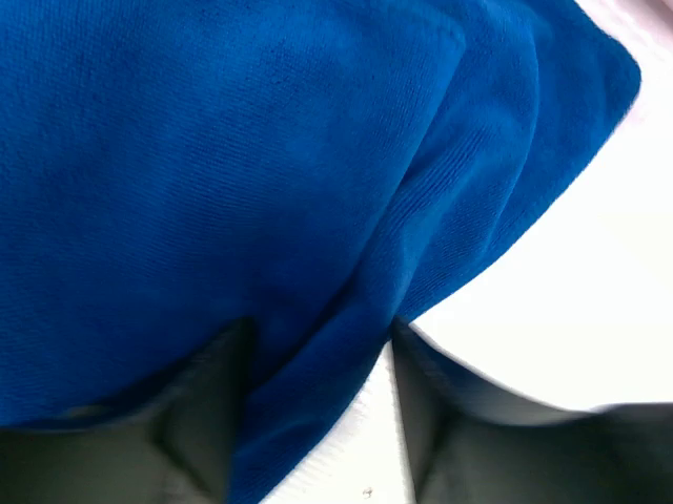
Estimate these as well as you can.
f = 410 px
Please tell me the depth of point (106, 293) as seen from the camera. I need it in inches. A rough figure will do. 5 inches.
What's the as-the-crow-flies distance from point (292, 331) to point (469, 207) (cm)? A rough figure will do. 7 centimetres.
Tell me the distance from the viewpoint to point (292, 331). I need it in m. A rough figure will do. 0.14 metres.
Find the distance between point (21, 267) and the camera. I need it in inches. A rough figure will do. 4 inches.
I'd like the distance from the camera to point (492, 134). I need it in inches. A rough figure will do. 5 inches.
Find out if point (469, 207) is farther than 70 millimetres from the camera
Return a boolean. True
